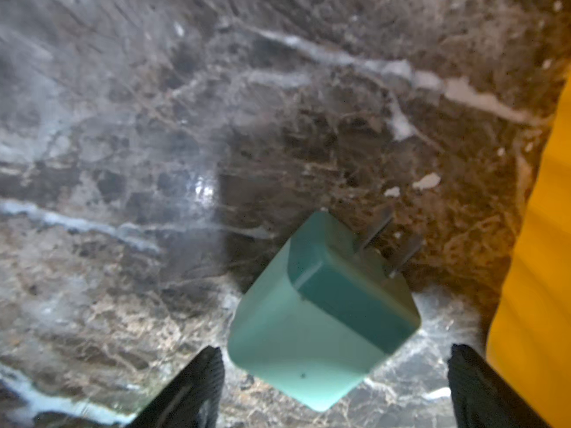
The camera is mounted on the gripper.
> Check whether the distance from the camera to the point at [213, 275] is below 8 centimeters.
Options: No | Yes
No
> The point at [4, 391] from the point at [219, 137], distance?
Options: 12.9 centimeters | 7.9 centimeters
12.9 centimeters
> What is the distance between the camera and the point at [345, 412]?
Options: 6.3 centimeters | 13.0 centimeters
13.0 centimeters
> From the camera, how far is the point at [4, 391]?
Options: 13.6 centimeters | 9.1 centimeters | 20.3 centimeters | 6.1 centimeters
13.6 centimeters
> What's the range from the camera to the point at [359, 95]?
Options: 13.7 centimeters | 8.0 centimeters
8.0 centimeters
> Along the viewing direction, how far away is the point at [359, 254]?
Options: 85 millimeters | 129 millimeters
85 millimeters
